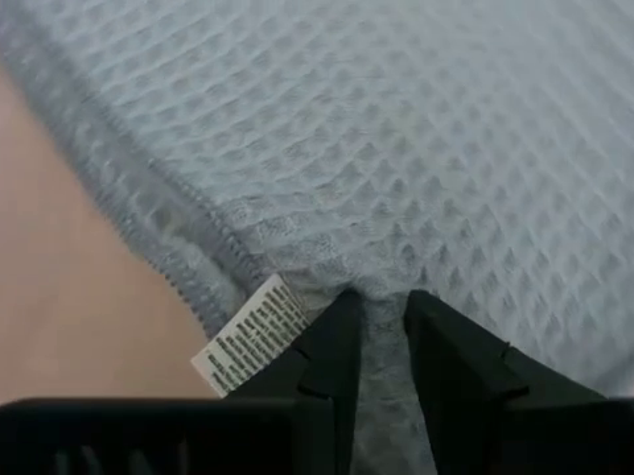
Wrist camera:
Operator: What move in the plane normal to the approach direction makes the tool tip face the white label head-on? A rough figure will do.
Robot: 3 cm to the left, 1 cm down
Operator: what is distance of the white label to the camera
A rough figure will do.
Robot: 12 cm
